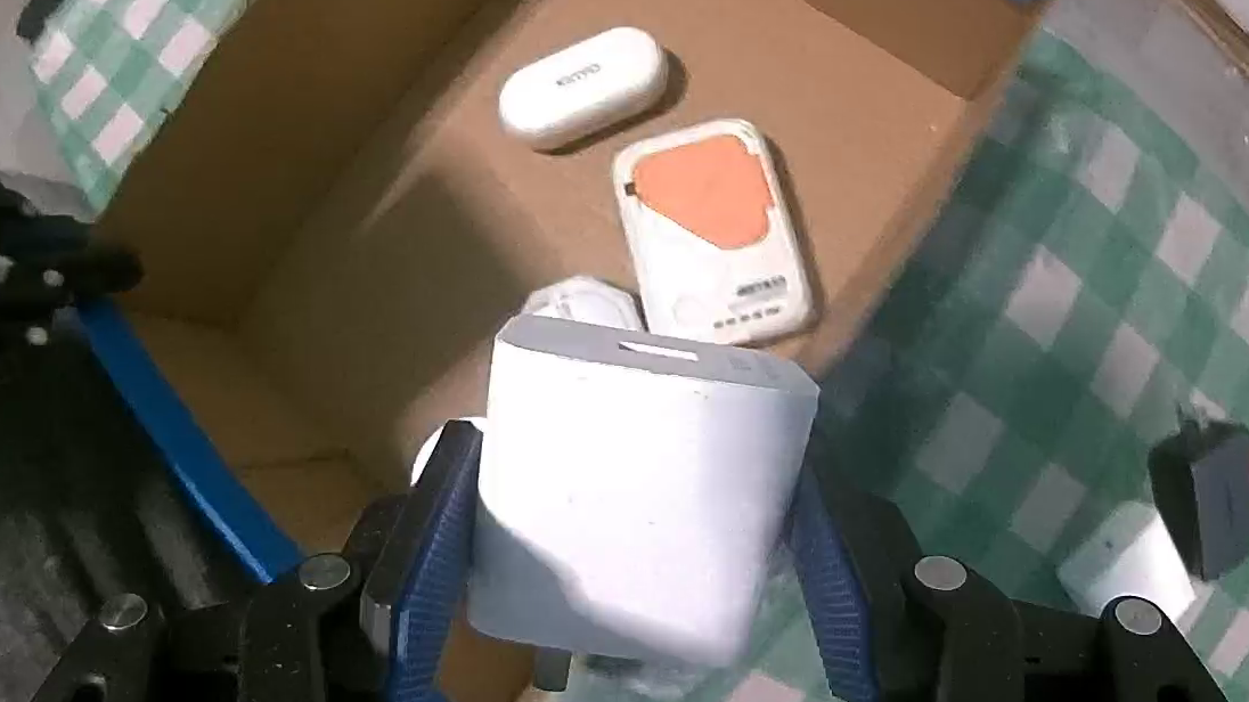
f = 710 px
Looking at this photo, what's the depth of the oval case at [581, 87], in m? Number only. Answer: 0.287
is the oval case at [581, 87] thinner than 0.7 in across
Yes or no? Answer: No.
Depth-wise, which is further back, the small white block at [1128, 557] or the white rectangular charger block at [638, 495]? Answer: small white block
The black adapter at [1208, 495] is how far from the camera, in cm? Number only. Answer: 21.6
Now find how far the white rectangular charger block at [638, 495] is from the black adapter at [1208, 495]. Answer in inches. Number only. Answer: 11.2
